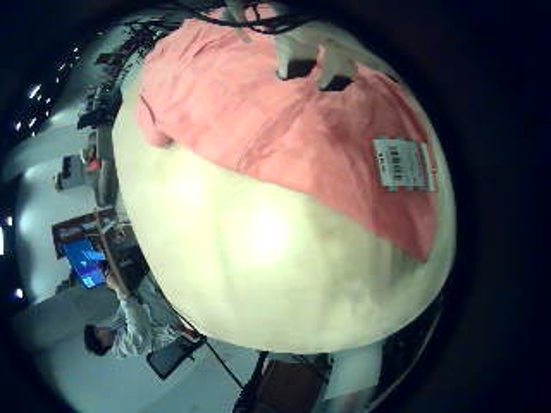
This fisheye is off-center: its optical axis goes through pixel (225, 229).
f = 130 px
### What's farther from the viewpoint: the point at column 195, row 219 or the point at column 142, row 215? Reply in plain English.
That's the point at column 142, row 215.

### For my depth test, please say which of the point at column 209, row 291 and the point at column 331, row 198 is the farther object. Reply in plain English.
The point at column 209, row 291 is deeper.

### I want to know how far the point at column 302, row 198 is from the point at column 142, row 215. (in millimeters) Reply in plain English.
Approximately 298 millimetres.

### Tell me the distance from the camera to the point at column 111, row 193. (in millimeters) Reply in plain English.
It's 2740 millimetres away.

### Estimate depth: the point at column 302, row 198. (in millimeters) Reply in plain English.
About 90 millimetres.

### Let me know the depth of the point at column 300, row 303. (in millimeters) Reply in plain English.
The point at column 300, row 303 sits about 112 millimetres away.

